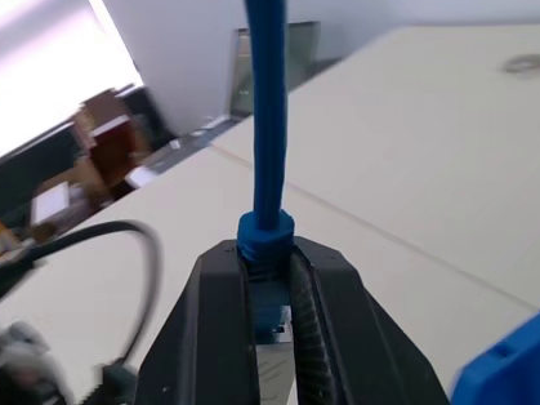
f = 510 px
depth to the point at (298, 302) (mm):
82
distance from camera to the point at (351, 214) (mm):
550
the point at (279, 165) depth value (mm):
82
